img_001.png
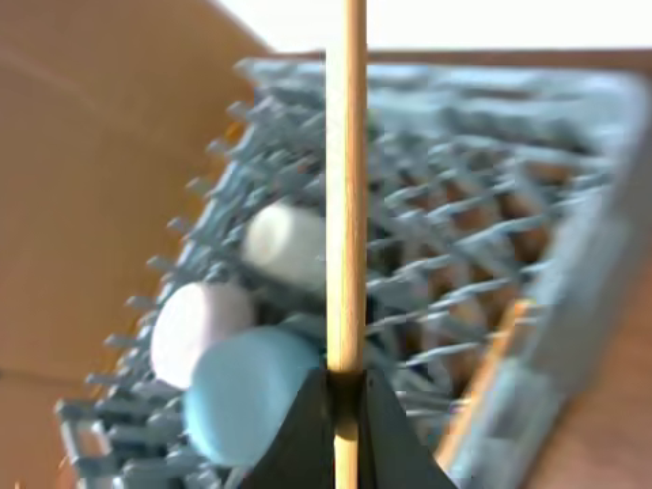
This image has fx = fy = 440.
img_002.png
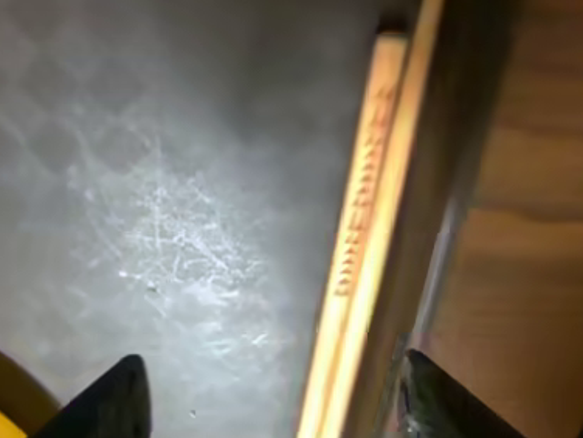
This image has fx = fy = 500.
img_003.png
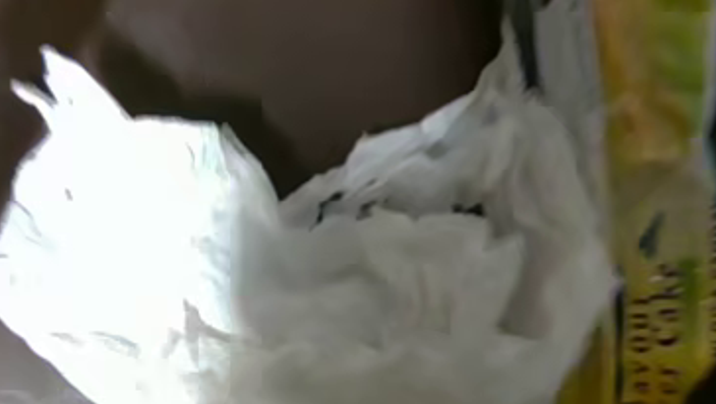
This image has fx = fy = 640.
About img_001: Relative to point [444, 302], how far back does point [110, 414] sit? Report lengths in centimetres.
20.6 cm.
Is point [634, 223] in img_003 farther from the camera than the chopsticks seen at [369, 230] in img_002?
No.
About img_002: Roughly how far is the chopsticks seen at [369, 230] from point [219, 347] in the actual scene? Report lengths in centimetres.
6.5 cm.
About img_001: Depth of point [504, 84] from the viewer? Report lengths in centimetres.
28.3 cm.
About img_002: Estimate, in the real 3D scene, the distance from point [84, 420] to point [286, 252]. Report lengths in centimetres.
9.2 cm.
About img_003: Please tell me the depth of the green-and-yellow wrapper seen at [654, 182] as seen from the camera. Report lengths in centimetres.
11.3 cm.
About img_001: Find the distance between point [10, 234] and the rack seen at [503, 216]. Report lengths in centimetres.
59.9 cm.
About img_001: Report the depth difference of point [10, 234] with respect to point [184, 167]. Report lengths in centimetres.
-10.1 cm.
